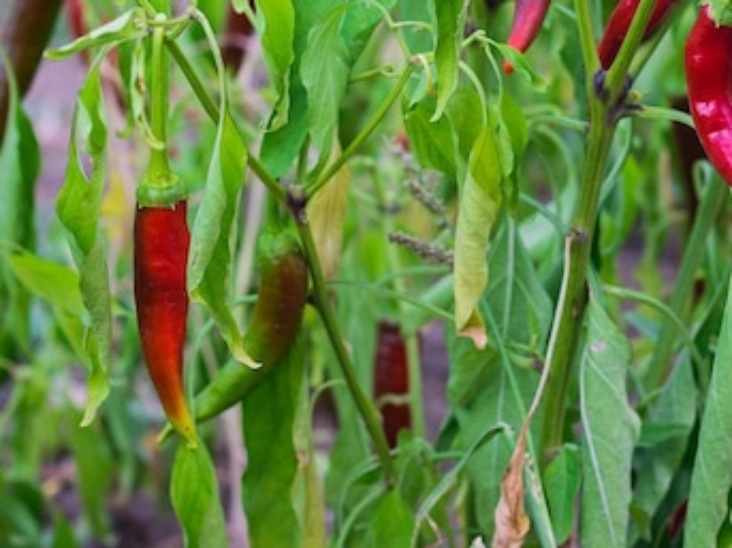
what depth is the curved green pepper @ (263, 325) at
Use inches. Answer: 32.7 inches
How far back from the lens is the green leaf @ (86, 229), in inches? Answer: 29.7 inches
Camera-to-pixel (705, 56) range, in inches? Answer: 30.5 inches
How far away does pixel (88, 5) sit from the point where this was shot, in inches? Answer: 44.1 inches
